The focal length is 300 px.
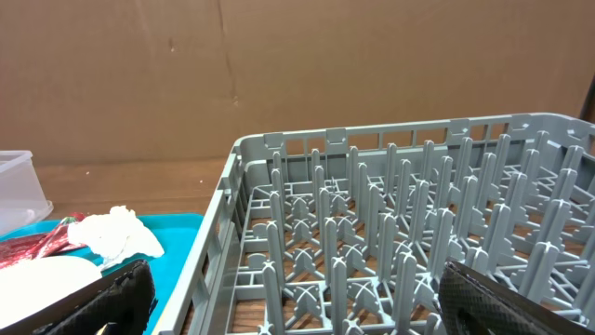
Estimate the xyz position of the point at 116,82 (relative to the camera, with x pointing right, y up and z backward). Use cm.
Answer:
(-35.1, 16.5, -58.9)

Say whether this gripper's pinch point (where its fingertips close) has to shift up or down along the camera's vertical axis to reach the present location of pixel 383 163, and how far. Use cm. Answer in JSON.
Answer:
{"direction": "up", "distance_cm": 3.9}

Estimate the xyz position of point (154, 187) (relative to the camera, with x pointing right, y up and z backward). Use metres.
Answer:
(-0.260, -0.040, -0.557)

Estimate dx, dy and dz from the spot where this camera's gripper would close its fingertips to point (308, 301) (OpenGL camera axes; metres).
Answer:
(0.013, -0.092, -0.185)

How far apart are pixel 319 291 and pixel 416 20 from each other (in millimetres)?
468

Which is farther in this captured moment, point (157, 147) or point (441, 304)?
point (157, 147)

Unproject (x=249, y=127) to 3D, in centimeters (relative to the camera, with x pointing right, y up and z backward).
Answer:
(-9.2, 7.9, -61.3)

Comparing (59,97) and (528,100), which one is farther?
(59,97)

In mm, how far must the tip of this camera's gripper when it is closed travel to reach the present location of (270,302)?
158

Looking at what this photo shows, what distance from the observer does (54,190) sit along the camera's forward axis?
572mm

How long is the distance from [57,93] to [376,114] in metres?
0.64

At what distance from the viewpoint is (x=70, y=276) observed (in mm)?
334

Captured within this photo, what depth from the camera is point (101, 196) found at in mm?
536

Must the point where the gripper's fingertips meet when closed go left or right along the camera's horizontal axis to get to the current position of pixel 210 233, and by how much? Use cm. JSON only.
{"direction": "left", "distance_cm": 7.2}

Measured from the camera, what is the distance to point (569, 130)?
0.42m

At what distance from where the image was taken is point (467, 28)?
20.13 inches

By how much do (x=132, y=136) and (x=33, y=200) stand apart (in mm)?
225

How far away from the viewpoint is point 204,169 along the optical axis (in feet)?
2.00

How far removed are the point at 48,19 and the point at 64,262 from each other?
1.528 ft

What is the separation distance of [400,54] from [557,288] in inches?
16.11

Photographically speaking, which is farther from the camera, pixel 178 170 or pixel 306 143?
pixel 178 170

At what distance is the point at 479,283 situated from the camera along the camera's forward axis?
0.08 meters

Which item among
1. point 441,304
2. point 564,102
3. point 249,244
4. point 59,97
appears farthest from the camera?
point 59,97

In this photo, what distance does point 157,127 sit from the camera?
0.62 m

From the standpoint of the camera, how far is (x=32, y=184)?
450mm

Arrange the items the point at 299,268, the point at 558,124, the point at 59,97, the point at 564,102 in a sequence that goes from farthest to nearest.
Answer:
the point at 59,97, the point at 564,102, the point at 558,124, the point at 299,268

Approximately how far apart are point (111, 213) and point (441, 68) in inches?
22.64
